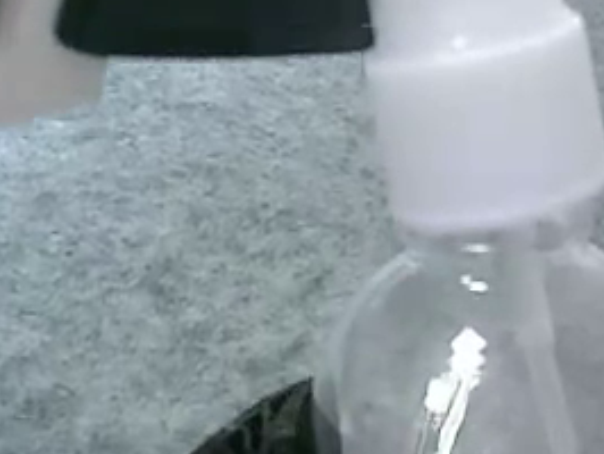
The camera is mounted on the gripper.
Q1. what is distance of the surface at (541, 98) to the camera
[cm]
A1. 10.2

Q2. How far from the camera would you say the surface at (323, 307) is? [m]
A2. 0.308

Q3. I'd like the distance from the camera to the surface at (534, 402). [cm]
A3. 10.9

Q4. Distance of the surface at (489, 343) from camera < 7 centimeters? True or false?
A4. False

